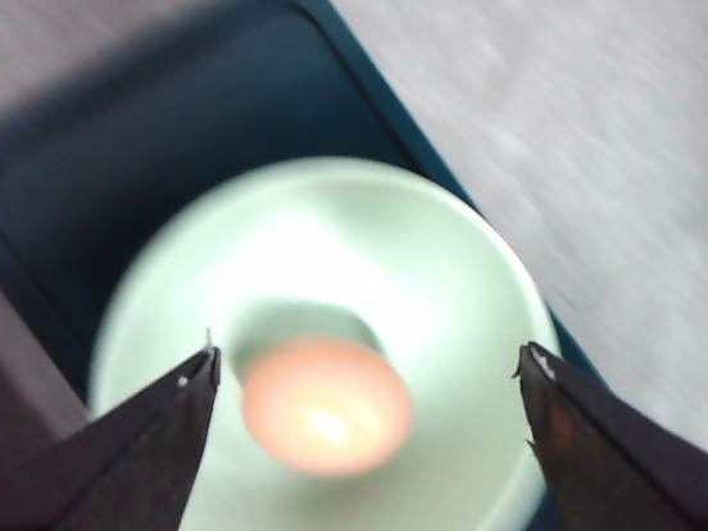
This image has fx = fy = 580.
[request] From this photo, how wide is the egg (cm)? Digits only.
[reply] 6.1
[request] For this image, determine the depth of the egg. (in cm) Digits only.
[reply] 19.7
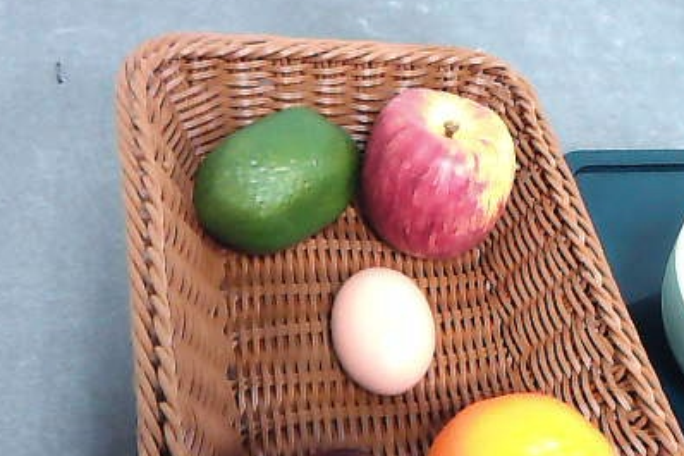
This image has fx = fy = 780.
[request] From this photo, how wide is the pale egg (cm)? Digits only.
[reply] 4.3
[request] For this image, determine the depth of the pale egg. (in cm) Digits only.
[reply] 32.2
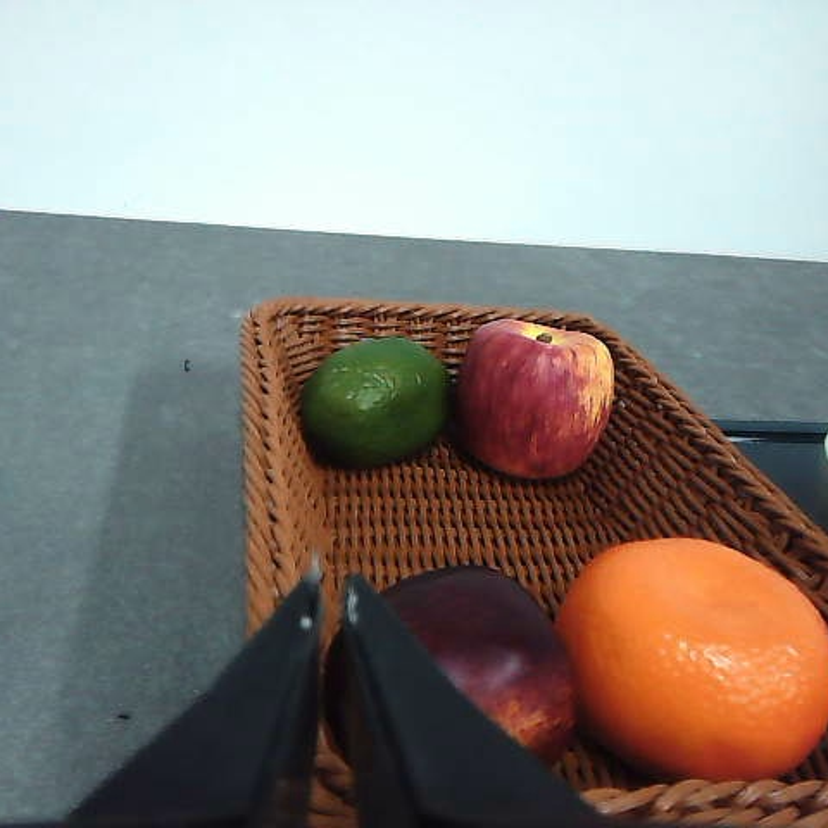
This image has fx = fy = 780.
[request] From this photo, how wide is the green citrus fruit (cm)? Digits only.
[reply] 6.9
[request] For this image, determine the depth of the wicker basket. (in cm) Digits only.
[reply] 33.7
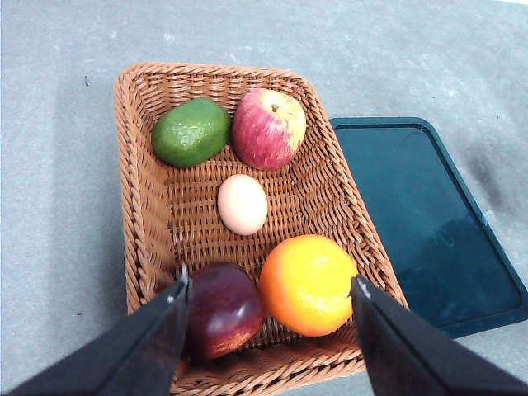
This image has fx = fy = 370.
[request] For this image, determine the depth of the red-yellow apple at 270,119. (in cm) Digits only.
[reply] 33.6
